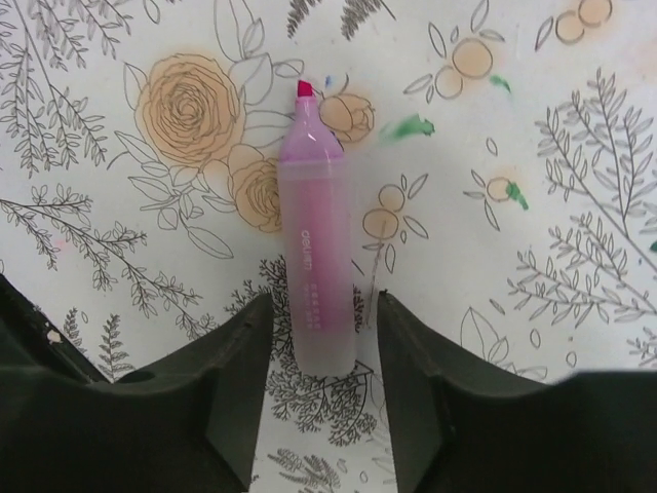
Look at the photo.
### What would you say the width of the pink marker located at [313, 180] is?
2.3 centimetres

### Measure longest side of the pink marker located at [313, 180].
10.4 centimetres

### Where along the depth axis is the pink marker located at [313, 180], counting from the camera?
12.9 centimetres

